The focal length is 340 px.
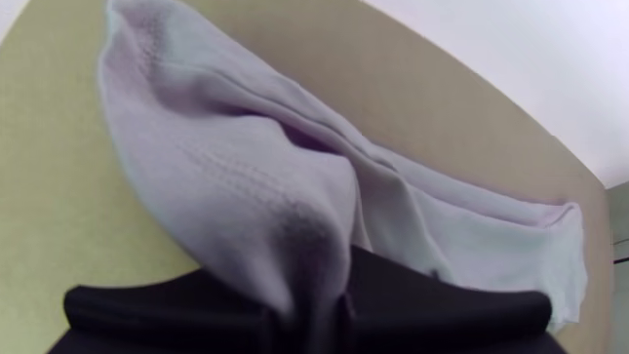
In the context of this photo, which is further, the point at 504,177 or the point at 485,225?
the point at 504,177

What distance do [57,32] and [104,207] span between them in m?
0.13

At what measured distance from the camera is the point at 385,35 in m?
0.32

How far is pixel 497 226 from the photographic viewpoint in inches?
12.77

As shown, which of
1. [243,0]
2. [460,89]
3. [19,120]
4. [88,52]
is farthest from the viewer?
[460,89]

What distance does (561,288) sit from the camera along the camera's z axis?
41.0cm

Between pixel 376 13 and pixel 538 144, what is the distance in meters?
0.35

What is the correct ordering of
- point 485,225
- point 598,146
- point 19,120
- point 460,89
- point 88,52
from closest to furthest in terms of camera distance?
point 19,120 < point 88,52 < point 485,225 < point 460,89 < point 598,146

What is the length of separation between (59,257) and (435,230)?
277 mm

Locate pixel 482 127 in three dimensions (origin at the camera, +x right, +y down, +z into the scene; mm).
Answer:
(203, -57, 369)

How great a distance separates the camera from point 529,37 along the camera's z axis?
35.3cm

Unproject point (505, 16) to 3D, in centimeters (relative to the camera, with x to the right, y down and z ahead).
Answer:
(23.6, -19.2, 33.0)

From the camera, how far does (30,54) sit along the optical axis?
150 mm

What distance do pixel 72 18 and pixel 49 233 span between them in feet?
0.48

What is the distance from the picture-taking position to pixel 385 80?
299mm

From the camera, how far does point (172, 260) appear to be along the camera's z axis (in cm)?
17.4

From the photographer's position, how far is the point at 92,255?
151 mm

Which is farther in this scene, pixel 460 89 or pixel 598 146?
pixel 598 146

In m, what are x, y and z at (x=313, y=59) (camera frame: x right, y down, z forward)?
(-0.001, -0.095, 0.262)

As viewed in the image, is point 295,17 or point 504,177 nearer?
point 295,17

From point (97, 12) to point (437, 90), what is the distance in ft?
1.08

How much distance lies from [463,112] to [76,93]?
371mm

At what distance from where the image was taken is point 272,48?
0.24 meters
